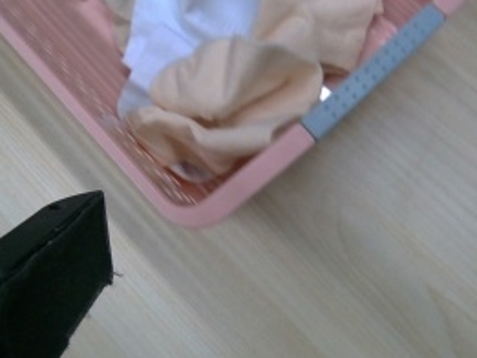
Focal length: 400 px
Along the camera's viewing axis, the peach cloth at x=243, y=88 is 0.18 m out.
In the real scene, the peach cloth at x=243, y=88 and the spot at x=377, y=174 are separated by 0.10 m, point to point.
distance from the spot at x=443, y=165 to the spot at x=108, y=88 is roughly 0.21 m
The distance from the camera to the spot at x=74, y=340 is 0.24 m.
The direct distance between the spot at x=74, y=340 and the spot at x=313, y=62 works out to 0.21 m.
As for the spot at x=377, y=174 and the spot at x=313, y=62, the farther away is the spot at x=377, y=174.
